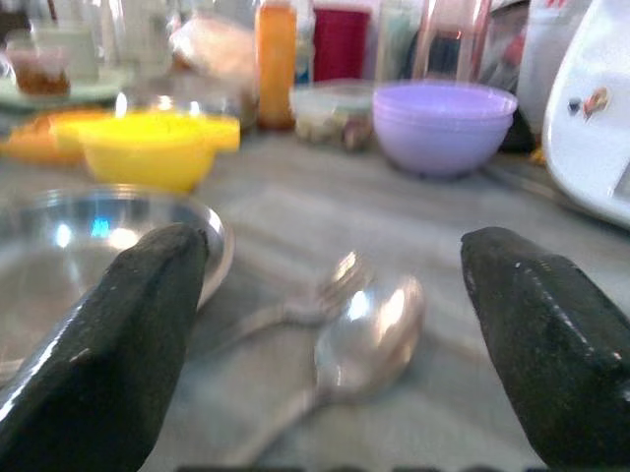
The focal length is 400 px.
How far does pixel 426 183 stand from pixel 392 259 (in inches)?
6.30

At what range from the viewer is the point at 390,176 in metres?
0.410

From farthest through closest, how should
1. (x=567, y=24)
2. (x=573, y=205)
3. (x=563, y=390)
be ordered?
(x=567, y=24)
(x=573, y=205)
(x=563, y=390)

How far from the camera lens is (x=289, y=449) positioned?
0.465 ft

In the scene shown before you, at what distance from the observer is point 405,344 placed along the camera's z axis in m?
0.176

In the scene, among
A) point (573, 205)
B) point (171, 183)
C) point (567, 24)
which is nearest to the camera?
point (171, 183)

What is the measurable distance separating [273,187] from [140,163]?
0.123m

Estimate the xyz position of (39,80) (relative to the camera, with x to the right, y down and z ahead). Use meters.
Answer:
(-0.363, -0.198, 0.519)

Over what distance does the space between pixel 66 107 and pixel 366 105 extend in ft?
1.346

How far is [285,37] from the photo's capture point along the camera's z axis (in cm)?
46.8

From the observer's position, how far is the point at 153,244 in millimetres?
79

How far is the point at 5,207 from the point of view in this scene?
23.7 cm

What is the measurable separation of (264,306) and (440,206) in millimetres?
204

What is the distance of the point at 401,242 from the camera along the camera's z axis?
290 mm

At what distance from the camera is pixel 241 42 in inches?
21.05

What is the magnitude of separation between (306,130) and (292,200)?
0.474 feet

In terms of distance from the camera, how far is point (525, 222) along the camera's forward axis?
330 millimetres

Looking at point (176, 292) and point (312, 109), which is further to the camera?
point (312, 109)

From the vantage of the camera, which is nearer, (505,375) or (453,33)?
(505,375)

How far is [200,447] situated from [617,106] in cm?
38.3

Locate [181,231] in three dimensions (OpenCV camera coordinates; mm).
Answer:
(-29, 1, 87)

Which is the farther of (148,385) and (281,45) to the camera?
(281,45)

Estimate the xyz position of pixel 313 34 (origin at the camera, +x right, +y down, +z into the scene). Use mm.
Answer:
(1, -302, 608)
